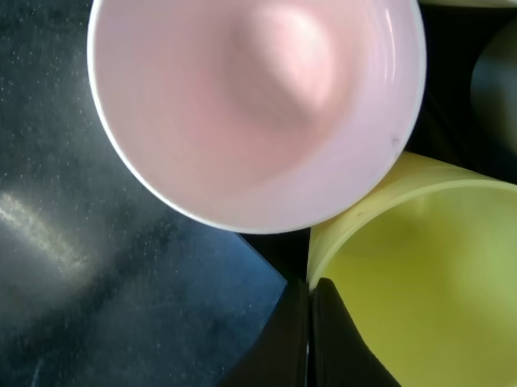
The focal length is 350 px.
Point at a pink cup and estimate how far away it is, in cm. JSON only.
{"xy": [255, 108], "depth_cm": 15.3}
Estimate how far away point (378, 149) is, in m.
0.093
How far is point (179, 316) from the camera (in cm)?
21.2
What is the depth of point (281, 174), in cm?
11.4
